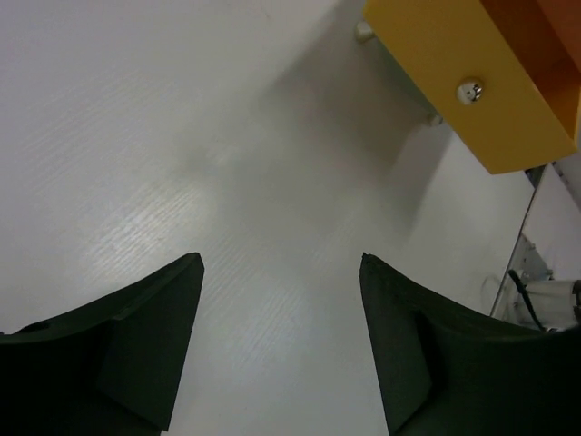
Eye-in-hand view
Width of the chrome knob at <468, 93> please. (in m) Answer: Roughly 0.020 m.
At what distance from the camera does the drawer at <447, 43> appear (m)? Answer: Roughly 0.293 m.
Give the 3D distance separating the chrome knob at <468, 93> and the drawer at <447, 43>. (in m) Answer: Roughly 0.046 m.
